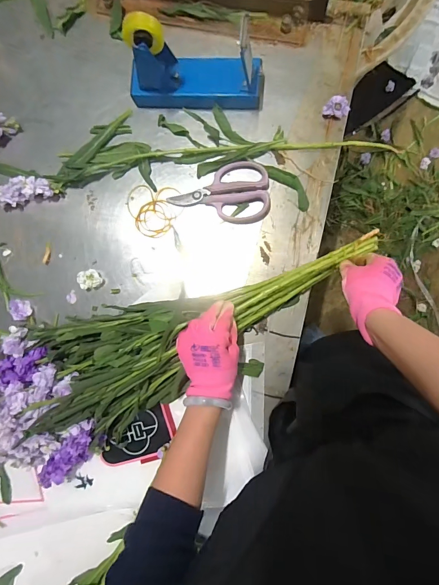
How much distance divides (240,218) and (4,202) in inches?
15.10

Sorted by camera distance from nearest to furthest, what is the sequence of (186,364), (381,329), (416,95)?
1. (381,329)
2. (186,364)
3. (416,95)

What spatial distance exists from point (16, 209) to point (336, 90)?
544 mm

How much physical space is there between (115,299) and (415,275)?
3.604 feet

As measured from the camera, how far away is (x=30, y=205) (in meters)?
0.56

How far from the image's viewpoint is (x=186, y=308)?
0.49 m

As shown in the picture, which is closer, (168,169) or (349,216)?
(168,169)

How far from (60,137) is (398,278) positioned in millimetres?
573

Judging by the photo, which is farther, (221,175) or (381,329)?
(221,175)

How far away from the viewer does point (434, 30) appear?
1.17 meters

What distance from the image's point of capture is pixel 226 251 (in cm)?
53.3

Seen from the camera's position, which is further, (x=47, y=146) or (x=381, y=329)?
(x=47, y=146)

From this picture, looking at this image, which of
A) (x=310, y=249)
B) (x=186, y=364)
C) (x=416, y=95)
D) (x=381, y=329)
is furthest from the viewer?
(x=416, y=95)

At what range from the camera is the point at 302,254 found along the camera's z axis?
20.49 inches

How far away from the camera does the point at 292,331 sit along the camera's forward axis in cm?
52.1

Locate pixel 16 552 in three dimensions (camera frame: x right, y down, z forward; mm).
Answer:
(-340, 436, 542)

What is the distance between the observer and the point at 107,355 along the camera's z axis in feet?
1.59

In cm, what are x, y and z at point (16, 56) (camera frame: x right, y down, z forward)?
(-34.4, -39.9, 58.4)

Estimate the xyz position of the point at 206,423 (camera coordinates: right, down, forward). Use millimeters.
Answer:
(-17, 170, 423)

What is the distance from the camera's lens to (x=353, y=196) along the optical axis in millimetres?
1213

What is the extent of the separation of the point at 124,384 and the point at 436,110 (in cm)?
138.1

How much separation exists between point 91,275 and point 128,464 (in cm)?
31.4

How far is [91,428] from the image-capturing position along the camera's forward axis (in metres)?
0.50
